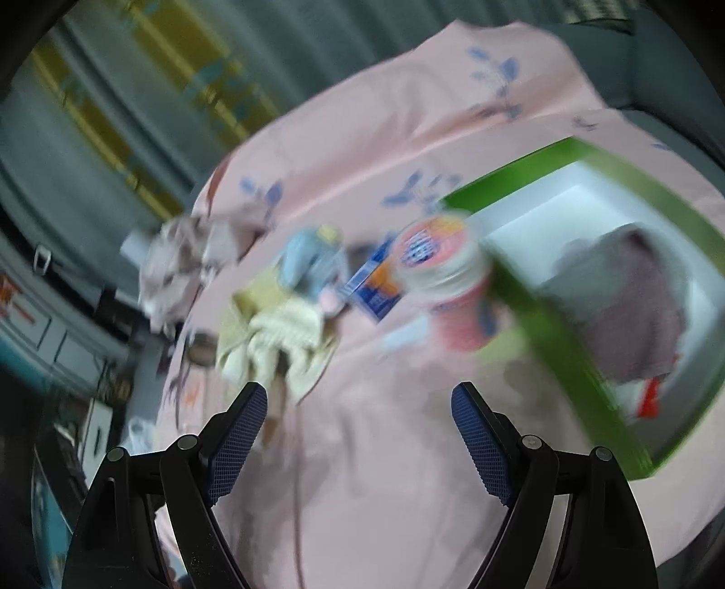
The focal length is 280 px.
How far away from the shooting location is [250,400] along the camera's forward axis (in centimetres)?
9.5

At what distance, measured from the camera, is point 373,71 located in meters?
0.430

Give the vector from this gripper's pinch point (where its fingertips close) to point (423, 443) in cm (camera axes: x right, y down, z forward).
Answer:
(4.8, 6.8, 6.9)

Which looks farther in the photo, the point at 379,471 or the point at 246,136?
the point at 246,136

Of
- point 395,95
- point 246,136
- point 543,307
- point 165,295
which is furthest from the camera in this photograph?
point 246,136

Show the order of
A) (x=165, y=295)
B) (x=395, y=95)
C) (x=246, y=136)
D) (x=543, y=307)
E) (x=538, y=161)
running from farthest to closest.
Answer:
(x=246, y=136) → (x=165, y=295) → (x=395, y=95) → (x=538, y=161) → (x=543, y=307)

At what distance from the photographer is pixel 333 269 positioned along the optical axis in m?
0.306

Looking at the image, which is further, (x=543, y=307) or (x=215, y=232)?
(x=215, y=232)

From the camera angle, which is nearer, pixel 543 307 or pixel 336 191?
pixel 543 307

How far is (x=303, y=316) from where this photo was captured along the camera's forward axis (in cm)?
30.2

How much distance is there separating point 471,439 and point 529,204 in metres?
0.281

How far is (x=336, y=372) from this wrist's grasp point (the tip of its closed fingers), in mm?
158

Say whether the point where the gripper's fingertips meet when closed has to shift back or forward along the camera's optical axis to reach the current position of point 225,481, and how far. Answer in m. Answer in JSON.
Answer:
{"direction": "back", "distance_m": 0.061}

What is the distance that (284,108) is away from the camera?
0.782 m

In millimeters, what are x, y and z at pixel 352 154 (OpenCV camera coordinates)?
(-15, -318, 509)

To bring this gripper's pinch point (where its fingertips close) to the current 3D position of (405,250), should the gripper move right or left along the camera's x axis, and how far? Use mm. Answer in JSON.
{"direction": "right", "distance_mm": 28}

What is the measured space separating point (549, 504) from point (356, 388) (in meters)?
0.225

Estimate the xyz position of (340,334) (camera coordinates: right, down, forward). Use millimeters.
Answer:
(-22, 27, 311)

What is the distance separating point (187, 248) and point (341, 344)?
497 millimetres

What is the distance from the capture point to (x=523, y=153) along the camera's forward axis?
1.071ft

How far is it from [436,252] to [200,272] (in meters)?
0.613

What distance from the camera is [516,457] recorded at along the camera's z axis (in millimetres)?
63

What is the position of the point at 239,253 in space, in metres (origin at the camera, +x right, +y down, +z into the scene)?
(-0.267, -0.124, 0.570)

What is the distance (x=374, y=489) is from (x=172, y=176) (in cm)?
117.8

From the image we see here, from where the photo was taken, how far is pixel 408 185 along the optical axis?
420mm

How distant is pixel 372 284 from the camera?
0.267m

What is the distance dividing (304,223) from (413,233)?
39.3cm
